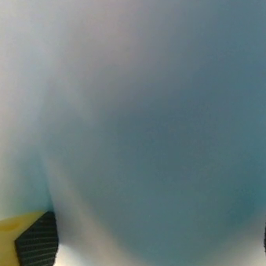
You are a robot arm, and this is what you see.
fingertips—the sheet seen at (163,77) distance? Answer in a sentence.
The Euclidean distance from the gripper fingertips to the sheet seen at (163,77) is 4.6 cm.
